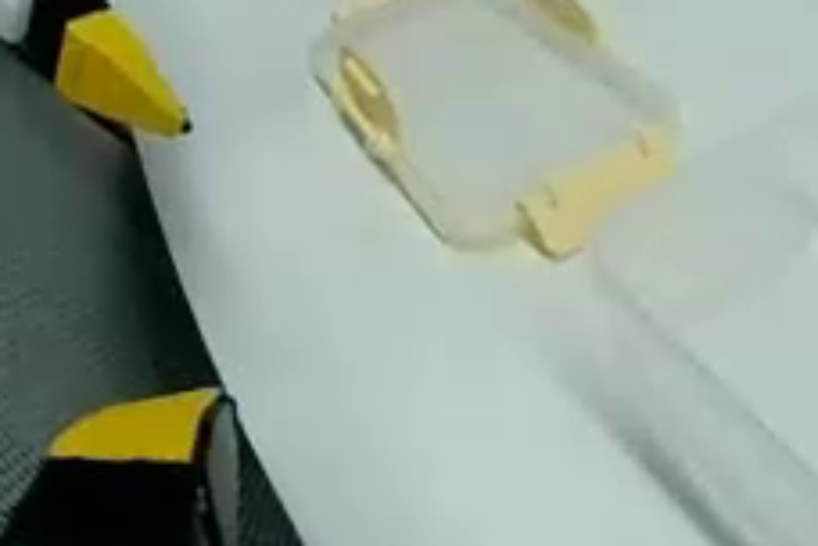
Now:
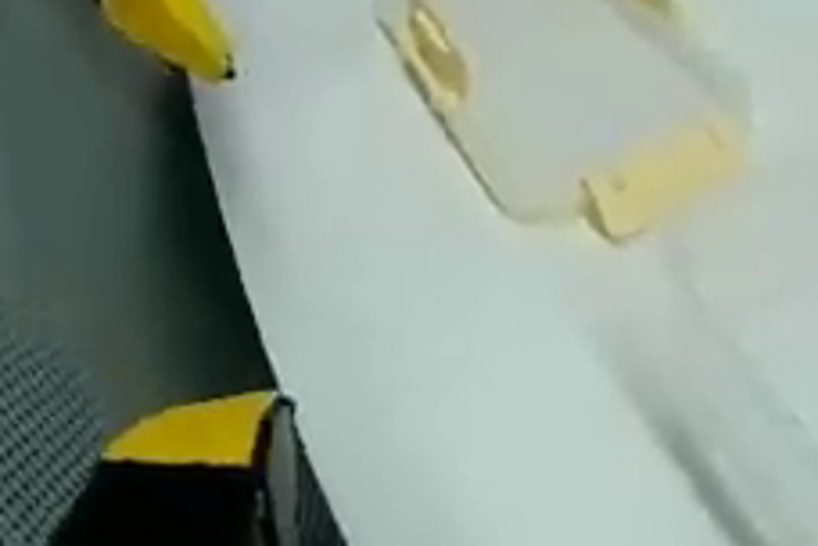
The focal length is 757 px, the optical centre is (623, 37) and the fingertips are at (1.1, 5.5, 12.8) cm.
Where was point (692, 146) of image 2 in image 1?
[623, 159]
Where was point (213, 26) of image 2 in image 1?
[162, 84]
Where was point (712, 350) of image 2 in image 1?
[663, 352]
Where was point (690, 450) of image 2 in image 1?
[660, 458]
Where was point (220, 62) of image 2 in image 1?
[175, 116]
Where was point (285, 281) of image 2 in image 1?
[240, 321]
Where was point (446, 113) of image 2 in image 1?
[384, 155]
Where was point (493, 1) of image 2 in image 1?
[420, 49]
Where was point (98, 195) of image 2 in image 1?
[57, 261]
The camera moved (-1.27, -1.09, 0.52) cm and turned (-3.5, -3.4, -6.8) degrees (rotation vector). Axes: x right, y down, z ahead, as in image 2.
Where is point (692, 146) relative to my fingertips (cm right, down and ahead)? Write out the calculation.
In image 1: (623, 159)
Lens distortion: small
Without the rotation = (623, 159) rotated by (3.5, 3.4, 6.8) degrees = (656, 114)
Parallax in x = 656 - 692 = -36 px
Pixels from centre = 656 - 623 = 33 px
Depth = (focal length * move right - pixels from centre * move ahead) / parallax = (757 * (-1.27) - 33 * 0.52) / (-36) = (-961.39 - 17.16) / (-36) = -978.55 / (-36) = 27.2 cm
Right of the camera = (x - centre x) * depth / focal length = (692 - 623) * 27.2 / 757 = 2.5 cm
Down from the camera = (y - centre y) * depth / focal length = (146 - 37) * 27.2 / 757 = 3.9 cm
From the fingertips = (right, down, depth) - fingertips = (2.5, 3.9, 27.2) - (1.1, 5.5, 12.8) = (1.4, -1.6, 14.4) cm
Between the fingers? no
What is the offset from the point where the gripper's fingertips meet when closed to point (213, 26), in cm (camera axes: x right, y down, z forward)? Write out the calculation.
In image 1: (162, 84)
Lens distortion: large, but it mostly cancels out here
Without the rotation = (162, 84) rotated by (3.5, 3.4, 6.8) degrees = (222, -13)
Parallax in y = -13 - 26 = -39 px
Pixels from centre = -13 - 37 = -50 px
Depth = (focal length * move down - pixels from centre * move ahead) / parallax = (757 * (-1.09) - (-50) * 0.52) / (-39) = (-825.13 - (-26)) / (-39) = -799.13 / (-39) = 20.5 cm
Right of the camera: about -12.4 cm
Down from the camera: about -0.3 cm
From the fingertips = (right, down, depth) - fingertips = (-12.4, -0.3, 20.5) - (1.1, 5.5, 12.8) = (-13.5, -5.8, 7.7) cm
Between the fingers? no
